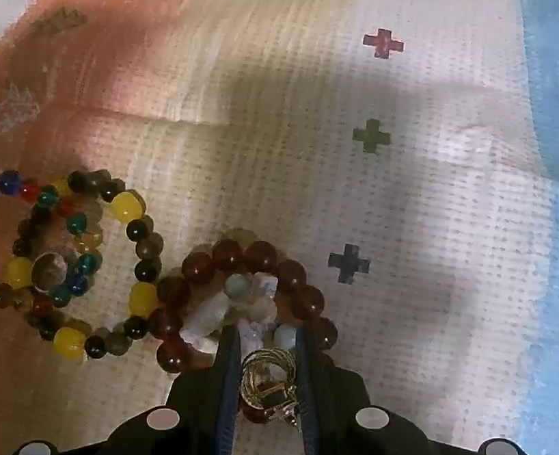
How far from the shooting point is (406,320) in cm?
15.4

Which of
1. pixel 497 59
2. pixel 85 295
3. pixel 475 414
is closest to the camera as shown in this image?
pixel 475 414

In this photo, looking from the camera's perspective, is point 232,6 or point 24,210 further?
point 232,6

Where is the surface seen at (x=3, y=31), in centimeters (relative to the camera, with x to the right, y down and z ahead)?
(-18.0, -13.0, 21.1)

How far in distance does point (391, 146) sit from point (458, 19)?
0.10 meters

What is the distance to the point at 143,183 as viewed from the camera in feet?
0.58

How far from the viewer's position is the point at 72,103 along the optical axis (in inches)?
7.56

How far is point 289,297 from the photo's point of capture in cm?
15.7

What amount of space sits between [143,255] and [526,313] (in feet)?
0.53

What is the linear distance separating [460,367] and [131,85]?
0.20 meters

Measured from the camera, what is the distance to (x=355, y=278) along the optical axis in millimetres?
161

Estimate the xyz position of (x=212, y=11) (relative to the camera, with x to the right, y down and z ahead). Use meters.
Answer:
(-0.036, -0.119, 0.208)

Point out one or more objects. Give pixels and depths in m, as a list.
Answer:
- mat (480,133): 0.174 m

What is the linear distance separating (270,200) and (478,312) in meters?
0.10

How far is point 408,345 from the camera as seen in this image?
0.495 feet

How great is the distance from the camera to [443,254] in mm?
160

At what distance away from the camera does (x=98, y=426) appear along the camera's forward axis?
5.68 inches

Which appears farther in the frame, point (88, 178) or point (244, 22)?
point (244, 22)
